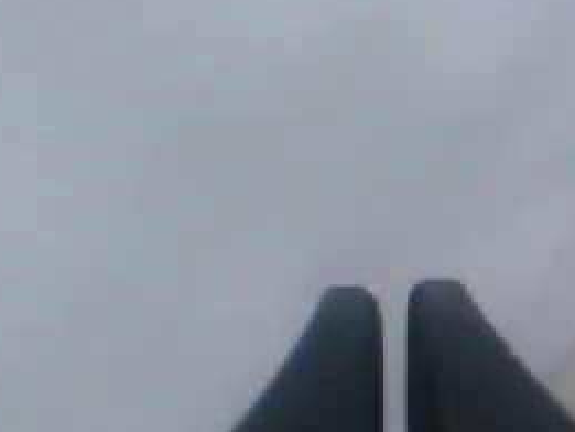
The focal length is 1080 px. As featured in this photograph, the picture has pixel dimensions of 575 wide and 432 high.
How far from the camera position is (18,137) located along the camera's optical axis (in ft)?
1.51

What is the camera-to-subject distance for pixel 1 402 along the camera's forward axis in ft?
1.64

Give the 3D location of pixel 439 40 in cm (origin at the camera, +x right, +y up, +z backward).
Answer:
(7.7, 8.8, -53.9)

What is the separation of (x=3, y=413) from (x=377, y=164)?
20.7 cm

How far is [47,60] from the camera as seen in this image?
17.94 inches

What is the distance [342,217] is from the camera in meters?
0.55

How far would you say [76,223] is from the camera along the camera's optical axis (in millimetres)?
485

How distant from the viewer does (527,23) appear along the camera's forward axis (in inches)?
22.01

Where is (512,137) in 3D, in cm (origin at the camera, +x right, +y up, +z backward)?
(12.2, 4.2, -58.2)

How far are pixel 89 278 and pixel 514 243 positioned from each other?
0.24 metres

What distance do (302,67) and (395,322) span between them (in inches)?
16.25

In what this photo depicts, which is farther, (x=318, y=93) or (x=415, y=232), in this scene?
(x=415, y=232)

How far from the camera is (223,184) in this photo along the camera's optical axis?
512 millimetres

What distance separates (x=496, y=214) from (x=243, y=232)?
15.4 cm

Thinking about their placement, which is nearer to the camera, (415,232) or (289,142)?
(289,142)

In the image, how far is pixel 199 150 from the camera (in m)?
0.50

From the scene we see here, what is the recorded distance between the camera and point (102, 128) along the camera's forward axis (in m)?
0.47

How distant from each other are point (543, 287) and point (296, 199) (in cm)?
18.1

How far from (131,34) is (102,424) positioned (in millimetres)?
184

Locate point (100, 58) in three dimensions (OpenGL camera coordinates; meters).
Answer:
(-0.079, 0.067, -0.464)
